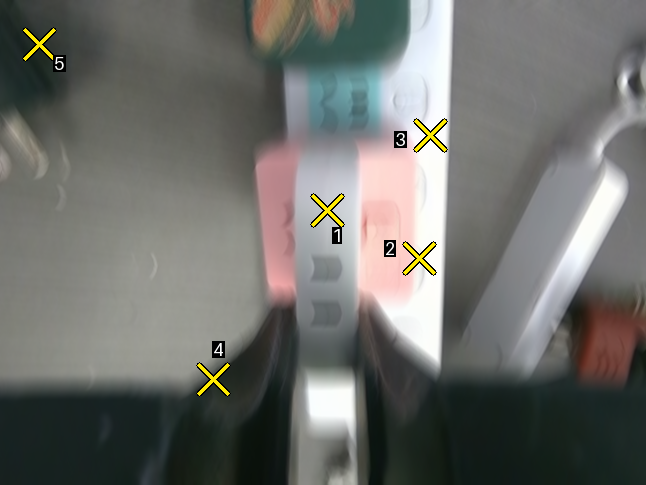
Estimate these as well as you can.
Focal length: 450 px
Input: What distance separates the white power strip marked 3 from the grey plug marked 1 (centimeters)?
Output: 9.8 centimeters
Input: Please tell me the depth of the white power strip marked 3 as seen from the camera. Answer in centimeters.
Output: 19.5 centimeters
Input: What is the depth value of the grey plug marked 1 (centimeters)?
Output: 11.8 centimeters
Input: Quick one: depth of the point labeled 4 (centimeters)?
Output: 8.2 centimeters
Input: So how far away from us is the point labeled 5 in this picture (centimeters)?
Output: 20.0 centimeters
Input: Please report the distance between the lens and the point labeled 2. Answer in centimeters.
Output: 21.1 centimeters
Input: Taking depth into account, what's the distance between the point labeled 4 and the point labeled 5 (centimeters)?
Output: 19.2 centimeters
